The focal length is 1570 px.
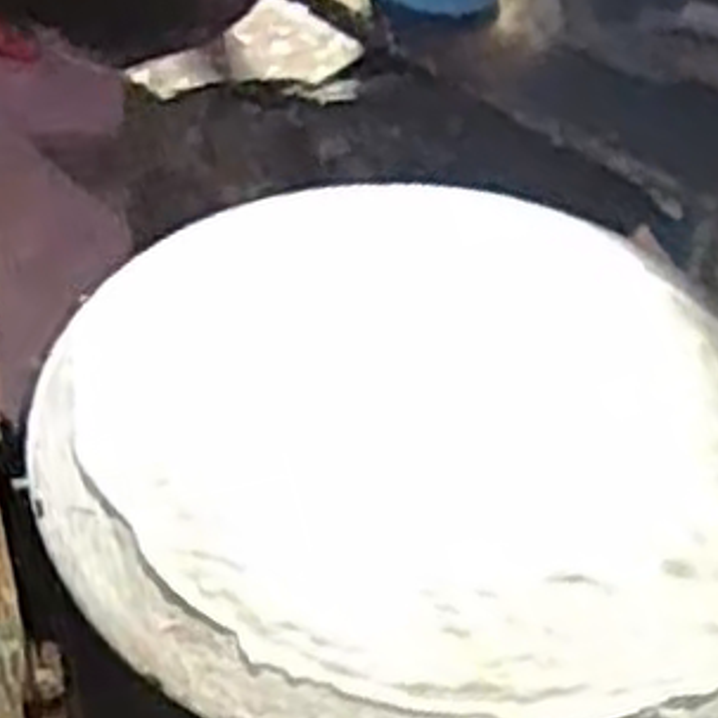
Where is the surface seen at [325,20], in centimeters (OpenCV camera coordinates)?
(-2.2, -22.3, 101.9)

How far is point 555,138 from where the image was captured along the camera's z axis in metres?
0.962

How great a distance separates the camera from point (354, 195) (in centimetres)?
90.6

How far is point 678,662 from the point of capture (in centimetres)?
66.4

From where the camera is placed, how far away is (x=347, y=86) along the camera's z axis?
1.007 m

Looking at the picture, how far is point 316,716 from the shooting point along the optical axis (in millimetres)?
639

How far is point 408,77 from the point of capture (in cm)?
99.9

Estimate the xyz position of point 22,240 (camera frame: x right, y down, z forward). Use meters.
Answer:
(-0.465, -0.164, 2.157)

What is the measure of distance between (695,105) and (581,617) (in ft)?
1.301

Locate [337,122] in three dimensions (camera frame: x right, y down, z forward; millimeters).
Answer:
(-14, -154, 1015)

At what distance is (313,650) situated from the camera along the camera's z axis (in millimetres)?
659

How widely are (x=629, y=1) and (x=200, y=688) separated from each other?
51.5 centimetres

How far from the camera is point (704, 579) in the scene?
0.691m

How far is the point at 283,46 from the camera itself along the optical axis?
1.020m
